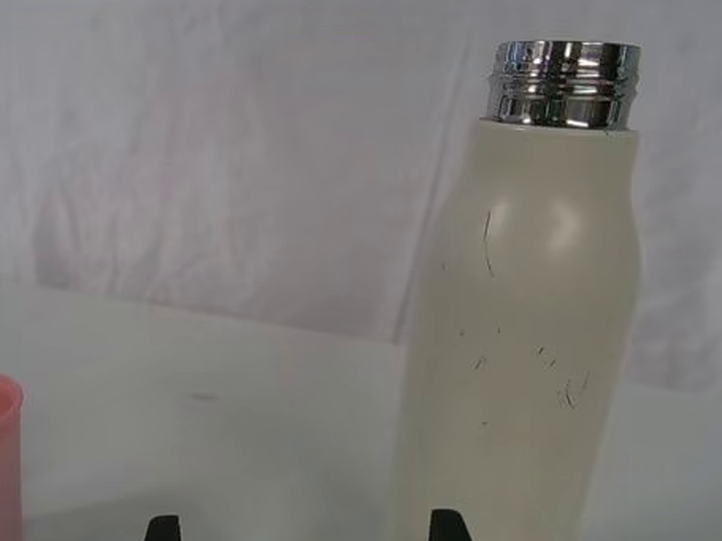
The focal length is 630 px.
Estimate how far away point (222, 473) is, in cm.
36.2
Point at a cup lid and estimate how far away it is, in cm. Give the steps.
Position in the image: (565, 86)
Edge pixels: (491, 79), (635, 88)
Apparent size = sqrt((635 - 491)^2 + (88 - 79)^2) = 144 px
Actual size ≈ 3.8 cm
Distance from the camera = focal length * actual size / apparent size = 630 * 3.8 / 144 = 16.6 cm
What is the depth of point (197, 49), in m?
0.60
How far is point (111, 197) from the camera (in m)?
0.68
